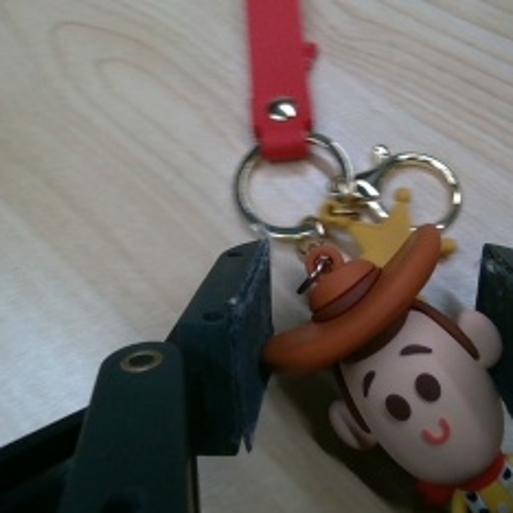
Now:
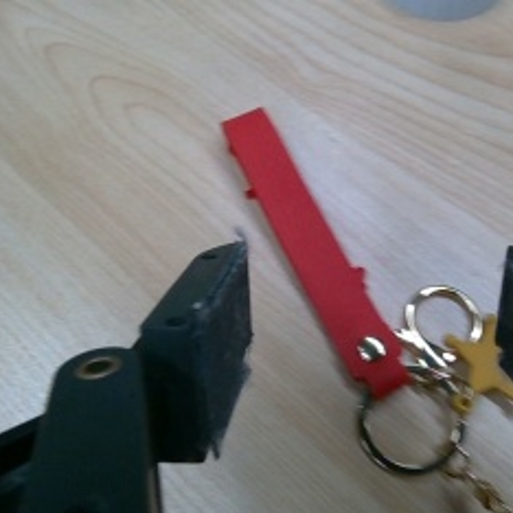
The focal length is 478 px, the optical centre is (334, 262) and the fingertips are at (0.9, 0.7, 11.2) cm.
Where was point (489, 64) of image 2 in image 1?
out of view
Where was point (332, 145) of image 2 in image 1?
[373, 118]
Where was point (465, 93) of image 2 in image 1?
out of view
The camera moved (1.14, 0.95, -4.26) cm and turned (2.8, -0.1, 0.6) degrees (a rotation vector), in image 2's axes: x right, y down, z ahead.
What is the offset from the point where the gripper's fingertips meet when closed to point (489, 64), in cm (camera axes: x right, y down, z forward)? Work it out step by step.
In image 1: out of view, so can't triangulate
Depth: about 19.3 cm
Right of the camera = (x - centre x) * depth / focal length = (489 - 334) * 19.3 / 478 = 6.3 cm
Down from the camera = (y - centre y) * depth / focal length = (64 - 262) * 19.3 / 478 = -8.0 cm
From the fingertips = (right, down, depth) - fingertips = (6.3, -8.0, 19.3) - (0.9, 0.7, 11.2) = (5.4, -8.7, 8.1) cm
Is that point where the fingertips would close? no
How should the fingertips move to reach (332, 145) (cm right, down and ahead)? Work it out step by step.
In image 1: (373, 118)
Lens distortion: small
With the camera's turn undone = (373, 118) rotated by (-2.8, 0.1, -0.6) degrees = (372, 143)
Shift in x = 372 - 332 = 40 px
Pixels from centre = 372 - 334 = 38 px
Depth = (focal length * move right - pixels from centre * move ahead) / shift = (478 * 1.14 - 38 * (-4.26)) / 40 = (544.92 - (-161.88)) / 40 = 706.8 / 40 = 17.7 cm
Right of the camera = (x - centre x) * depth / focal length = (332 - 334) * 17.7 / 478 = -0.1 cm
Down from the camera = (y - centre y) * depth / focal length = (145 - 262) * 17.7 / 478 = -4.3 cm
From the fingertips = (right, down, depth) - fingertips = (-0.1, -4.3, 17.7) - (0.9, 0.7, 11.2) = (-1.0, -5.0, 6.5) cm
Is that point where the fingertips would close? no
